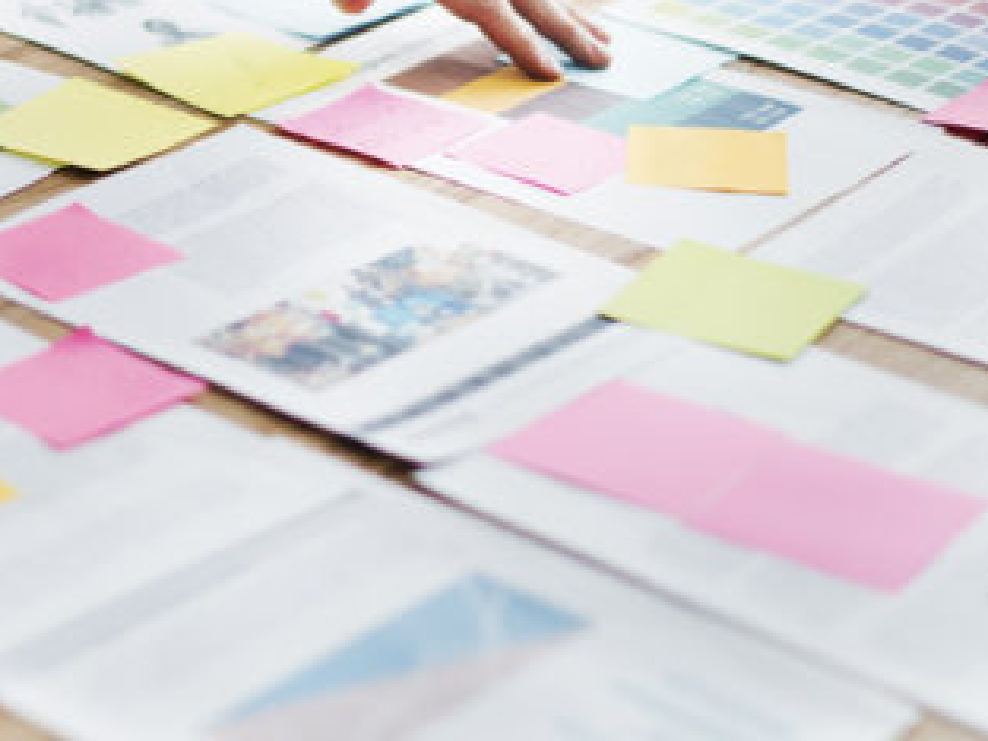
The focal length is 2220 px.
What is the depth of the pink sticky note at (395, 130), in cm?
126.3
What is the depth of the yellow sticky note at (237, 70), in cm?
132.8
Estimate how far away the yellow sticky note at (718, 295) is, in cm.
107.4
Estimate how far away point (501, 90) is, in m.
1.31
